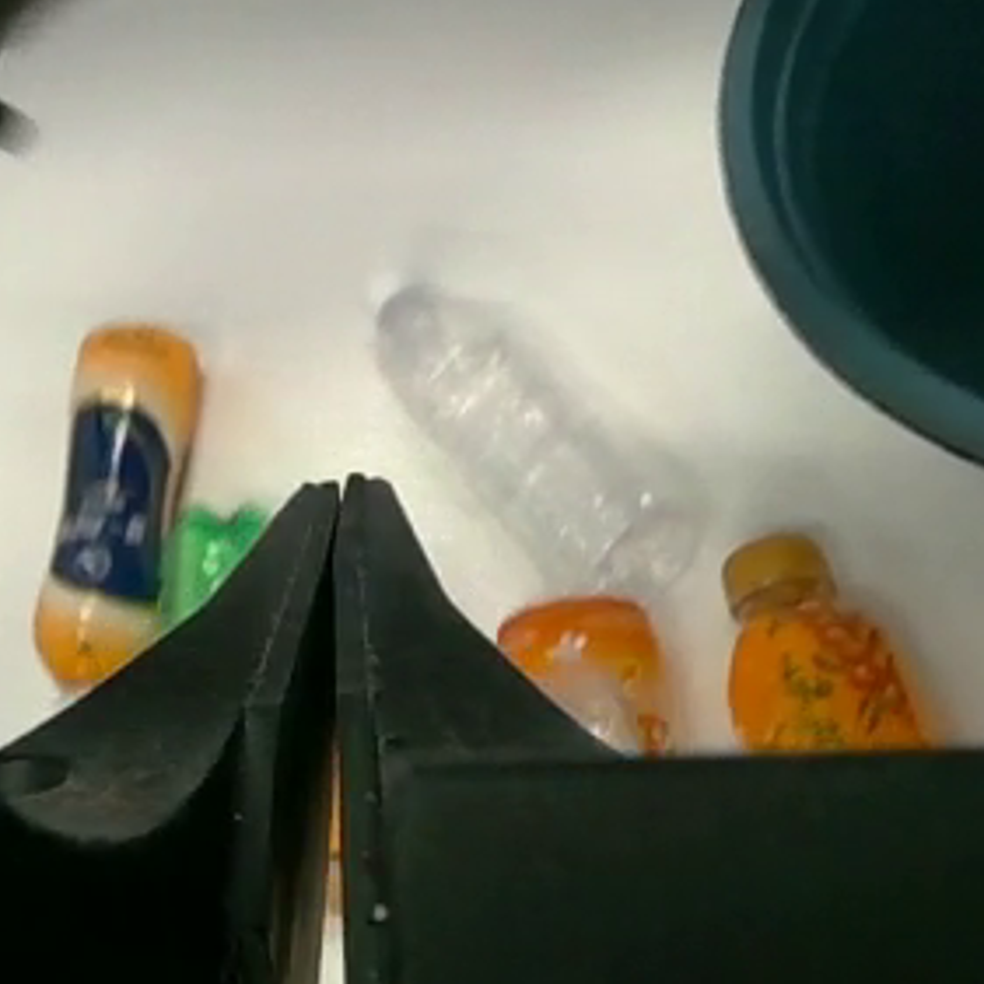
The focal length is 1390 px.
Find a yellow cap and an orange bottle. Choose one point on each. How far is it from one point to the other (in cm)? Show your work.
Yellow cap: pixel (779, 569), depth ≈ 50.6 cm
Orange bottle: pixel (590, 646), depth ≈ 51.1 cm
Gap across the image ≈ 7.5 cm
Depth gap = 51.1 - 50.6 = 0.5 cm
Total distance = √(gap across the image² + depth gap²) = √(7.5² + 0.5²) = 7.5 cm
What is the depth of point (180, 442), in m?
0.72
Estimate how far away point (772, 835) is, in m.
0.03
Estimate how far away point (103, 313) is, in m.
0.84
